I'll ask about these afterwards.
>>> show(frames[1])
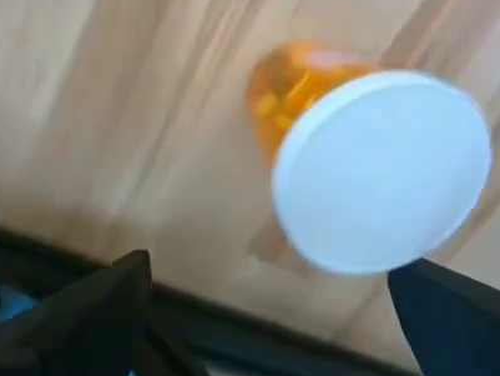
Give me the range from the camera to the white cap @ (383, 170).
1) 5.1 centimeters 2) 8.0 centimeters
2)
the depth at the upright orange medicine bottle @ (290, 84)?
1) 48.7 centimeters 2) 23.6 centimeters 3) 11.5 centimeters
3)
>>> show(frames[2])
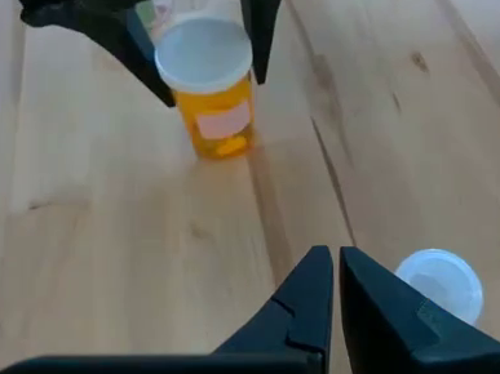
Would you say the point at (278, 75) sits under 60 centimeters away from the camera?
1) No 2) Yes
2)
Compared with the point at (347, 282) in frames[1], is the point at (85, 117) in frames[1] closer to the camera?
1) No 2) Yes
2)
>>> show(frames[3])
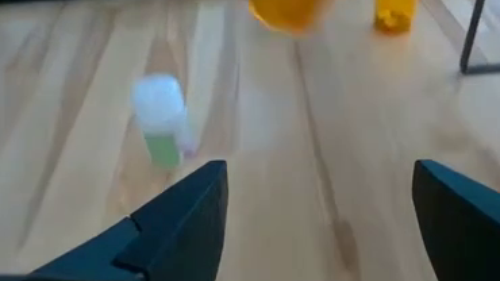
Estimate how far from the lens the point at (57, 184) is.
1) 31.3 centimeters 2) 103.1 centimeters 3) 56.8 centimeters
1)
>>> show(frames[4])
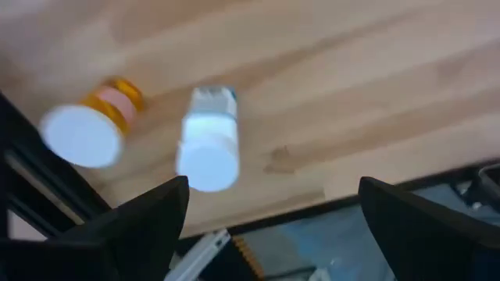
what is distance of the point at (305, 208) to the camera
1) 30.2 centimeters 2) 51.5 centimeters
1)
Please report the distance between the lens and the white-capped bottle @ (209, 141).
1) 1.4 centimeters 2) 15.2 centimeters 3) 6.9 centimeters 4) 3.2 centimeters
2)
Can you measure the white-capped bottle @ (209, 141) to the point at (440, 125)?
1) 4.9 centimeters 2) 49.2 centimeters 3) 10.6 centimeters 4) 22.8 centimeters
4)
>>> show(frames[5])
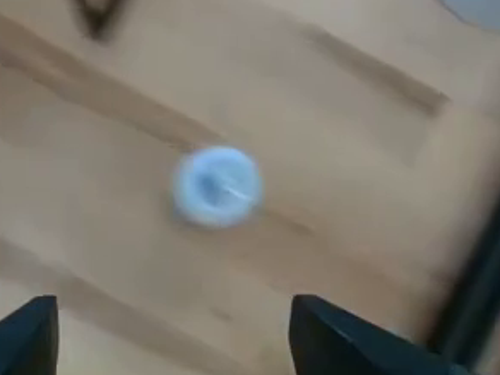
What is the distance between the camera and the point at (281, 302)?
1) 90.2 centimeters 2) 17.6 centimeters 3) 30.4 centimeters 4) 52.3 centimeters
3)
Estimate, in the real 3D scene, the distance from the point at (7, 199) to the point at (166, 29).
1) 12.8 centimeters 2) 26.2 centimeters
1)
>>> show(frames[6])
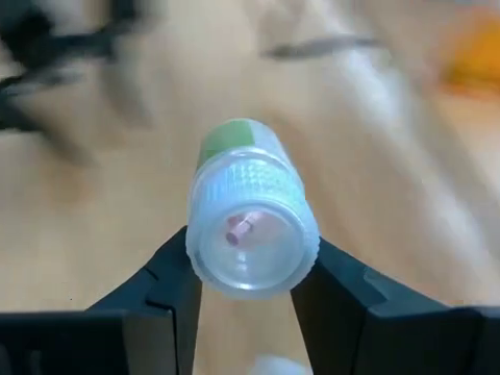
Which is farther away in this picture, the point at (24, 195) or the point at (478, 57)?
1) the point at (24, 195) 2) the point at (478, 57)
2)
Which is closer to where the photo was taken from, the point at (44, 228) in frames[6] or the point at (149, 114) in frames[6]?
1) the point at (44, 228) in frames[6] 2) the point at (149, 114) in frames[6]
1)
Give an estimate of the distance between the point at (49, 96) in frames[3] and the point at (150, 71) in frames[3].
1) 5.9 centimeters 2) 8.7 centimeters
2)
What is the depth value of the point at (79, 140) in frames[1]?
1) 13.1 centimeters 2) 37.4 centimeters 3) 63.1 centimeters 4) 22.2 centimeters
1)
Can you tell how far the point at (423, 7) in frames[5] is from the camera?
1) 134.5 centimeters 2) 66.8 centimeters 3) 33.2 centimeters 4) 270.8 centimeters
3)
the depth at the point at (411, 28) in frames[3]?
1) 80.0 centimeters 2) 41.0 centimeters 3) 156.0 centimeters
2)
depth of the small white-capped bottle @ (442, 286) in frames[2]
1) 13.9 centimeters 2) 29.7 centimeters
1)
